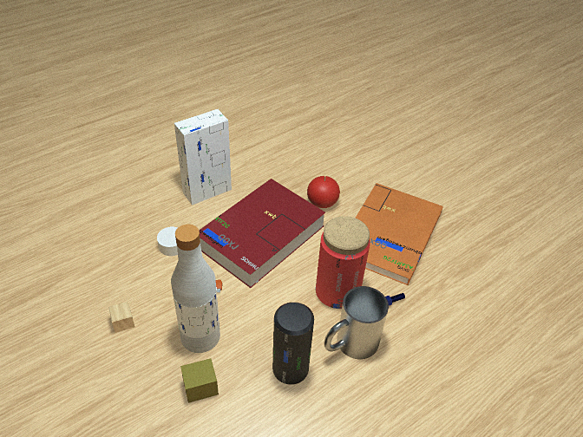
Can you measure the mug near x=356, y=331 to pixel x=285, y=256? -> 0.227 m
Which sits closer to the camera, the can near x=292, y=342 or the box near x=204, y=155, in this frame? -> the can
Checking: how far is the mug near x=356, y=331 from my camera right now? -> 0.840 m
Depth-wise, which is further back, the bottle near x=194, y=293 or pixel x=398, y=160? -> pixel x=398, y=160
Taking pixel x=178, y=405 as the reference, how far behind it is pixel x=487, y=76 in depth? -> 0.628 m
